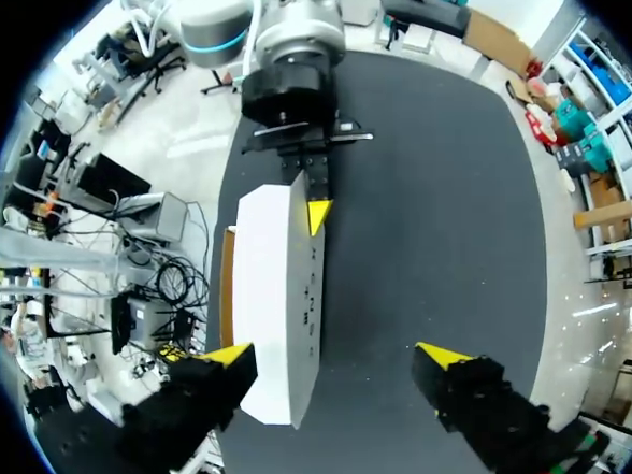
[request] What's the z-distance of pixel (462, 90) from the camera in cm?
[reply] 41.2 cm.
[request] How far into the scene is pixel (354, 246), counting from the camera in cm?
[reply] 34.1 cm.
[request] Along the viewing direction, how far away is pixel (421, 332) in cm?
[reply] 30.2 cm.
[request] Tell me: pixel (411, 269) or pixel (206, 116), which is nearer the camera?
[reply] Pixel (411, 269).
[request] How far away does pixel (510, 220) sit from the point where this was shot in cm?
[reply] 32.9 cm.
[request] depth of pixel (389, 431)
Measure in cm.
[reply] 26.4 cm.
[request] Could you tell me how far apart pixel (421, 332) and pixel (510, 220) really are in cm?
[reply] 29.6 cm.
